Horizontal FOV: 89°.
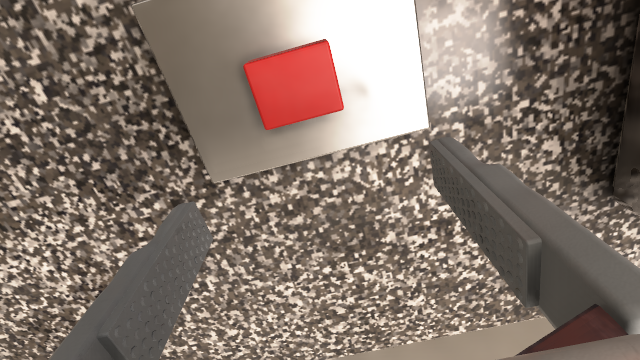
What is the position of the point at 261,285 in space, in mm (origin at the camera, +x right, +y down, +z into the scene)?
(-55, 99, 305)

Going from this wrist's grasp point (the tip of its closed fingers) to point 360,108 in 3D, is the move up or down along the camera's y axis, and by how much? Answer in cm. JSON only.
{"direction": "up", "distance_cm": 5.3}

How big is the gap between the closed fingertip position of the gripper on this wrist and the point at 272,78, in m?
0.078

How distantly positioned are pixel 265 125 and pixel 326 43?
0.058 metres

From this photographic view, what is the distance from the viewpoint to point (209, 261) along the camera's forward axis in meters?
0.291

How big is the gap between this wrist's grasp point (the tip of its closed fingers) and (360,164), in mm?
114

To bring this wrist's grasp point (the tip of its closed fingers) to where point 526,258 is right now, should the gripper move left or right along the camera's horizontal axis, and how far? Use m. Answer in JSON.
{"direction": "right", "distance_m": 0.051}

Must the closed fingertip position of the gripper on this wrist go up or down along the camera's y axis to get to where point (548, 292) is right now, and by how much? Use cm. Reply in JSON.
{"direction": "down", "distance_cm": 2.0}

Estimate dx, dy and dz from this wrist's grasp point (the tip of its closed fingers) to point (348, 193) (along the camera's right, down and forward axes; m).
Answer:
(0.026, 0.005, 0.118)

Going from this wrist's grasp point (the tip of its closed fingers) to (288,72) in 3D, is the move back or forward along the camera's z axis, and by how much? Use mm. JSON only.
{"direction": "forward", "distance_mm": 37}

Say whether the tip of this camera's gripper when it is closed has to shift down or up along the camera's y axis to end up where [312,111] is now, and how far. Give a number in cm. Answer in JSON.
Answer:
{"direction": "up", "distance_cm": 4.7}

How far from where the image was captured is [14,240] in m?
0.276

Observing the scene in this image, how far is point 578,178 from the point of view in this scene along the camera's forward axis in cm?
26.4

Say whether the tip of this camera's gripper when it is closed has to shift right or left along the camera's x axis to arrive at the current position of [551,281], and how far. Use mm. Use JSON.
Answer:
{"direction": "right", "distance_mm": 55}

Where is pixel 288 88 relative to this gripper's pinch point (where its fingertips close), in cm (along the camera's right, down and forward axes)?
(-1.5, -5.9, 4.1)

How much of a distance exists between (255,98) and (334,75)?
0.156 ft

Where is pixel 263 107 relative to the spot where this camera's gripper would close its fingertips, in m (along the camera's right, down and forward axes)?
(-0.031, -0.049, 0.046)

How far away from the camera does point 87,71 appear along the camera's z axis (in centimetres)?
21.8

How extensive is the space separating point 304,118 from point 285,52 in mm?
38

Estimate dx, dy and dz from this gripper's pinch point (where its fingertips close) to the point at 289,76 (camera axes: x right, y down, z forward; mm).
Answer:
(-15, -65, 38)
